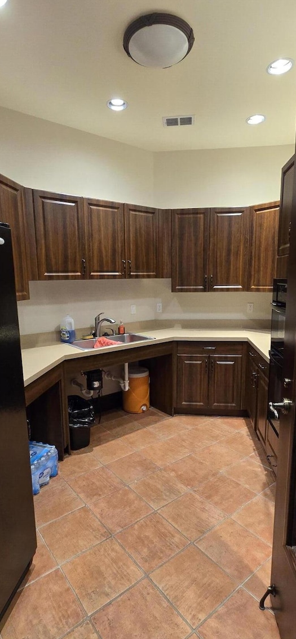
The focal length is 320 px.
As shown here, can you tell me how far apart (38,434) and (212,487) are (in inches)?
57.0

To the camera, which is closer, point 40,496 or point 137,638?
point 137,638

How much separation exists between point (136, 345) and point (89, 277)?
747 mm

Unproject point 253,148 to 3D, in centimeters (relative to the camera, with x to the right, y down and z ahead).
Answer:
(112, -181, 348)

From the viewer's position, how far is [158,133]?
10.2 ft

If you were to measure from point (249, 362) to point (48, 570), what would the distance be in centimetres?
226

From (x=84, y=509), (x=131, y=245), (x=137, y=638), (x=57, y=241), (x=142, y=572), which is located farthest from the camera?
(x=131, y=245)

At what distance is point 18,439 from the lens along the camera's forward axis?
1456 millimetres

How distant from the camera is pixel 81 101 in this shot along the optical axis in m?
2.48

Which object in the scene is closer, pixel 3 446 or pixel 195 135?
pixel 3 446

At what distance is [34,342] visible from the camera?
286cm

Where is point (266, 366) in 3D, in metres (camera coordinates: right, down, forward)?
(0.90, 0.36, 2.45)

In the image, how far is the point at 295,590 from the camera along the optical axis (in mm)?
1055

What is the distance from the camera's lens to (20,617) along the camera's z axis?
135 cm

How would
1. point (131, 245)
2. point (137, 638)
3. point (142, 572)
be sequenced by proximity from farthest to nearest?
point (131, 245)
point (142, 572)
point (137, 638)

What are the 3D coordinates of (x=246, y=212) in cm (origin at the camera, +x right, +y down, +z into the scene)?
(98, -107, 327)

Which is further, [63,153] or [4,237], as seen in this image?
[63,153]

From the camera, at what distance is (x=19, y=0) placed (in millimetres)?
1580

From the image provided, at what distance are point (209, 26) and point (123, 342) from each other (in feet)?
8.15

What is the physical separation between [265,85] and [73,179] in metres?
1.73

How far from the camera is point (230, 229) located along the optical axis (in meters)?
3.32

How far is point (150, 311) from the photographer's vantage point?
3.83 m

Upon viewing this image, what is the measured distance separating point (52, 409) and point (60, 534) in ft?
3.06
